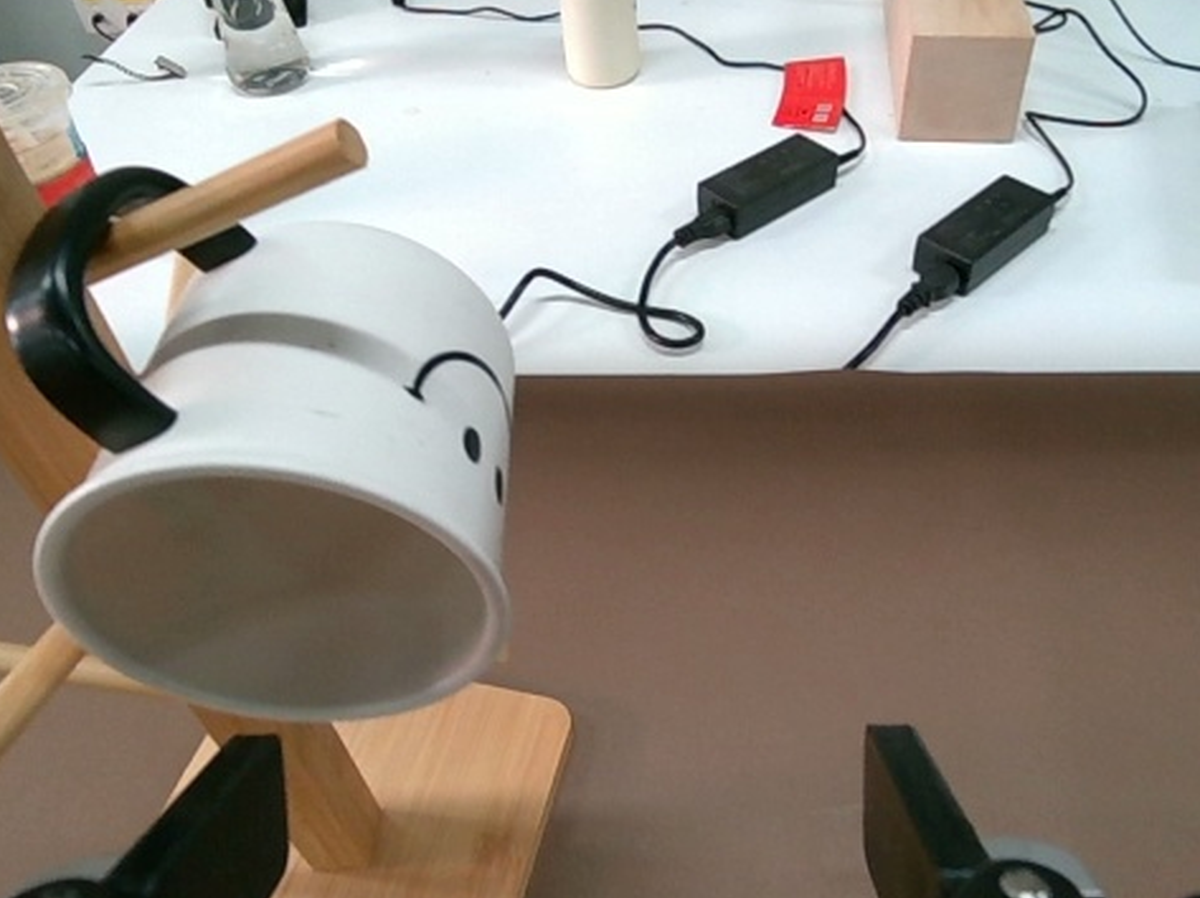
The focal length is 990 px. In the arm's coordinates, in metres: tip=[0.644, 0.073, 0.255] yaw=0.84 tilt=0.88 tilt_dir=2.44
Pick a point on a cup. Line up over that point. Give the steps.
Cup: at (275, 541)
Going straight down, the gripper lands: below the picture
Gap right in the picture ≈ -0.069 m
Gap up in the picture ≈ 0.055 m
Picture right, in the arm's axes = (cos(yaw), sin(yaw)) = (cos(0.84), sin(0.84)) = (0.667, 0.745)
Picture up, in the arm's axes = (-sin(yaw), cos(yaw)) = (-0.745, 0.667)
Move = gap right × picture right + gap up × picture up = -0.069 × (0.667, 0.745) + 0.055 × (-0.745, 0.667) = (-0.087, -0.015) m
Goal = tip + move = (0.644, 0.073) + (-0.087, -0.015) = (0.557, 0.058) m
Distance to move = √((-0.087)² + (-0.015)²) = 0.088 m
Lined up already (within 0.02 m)? 0.088 ≥ 0.02, so no
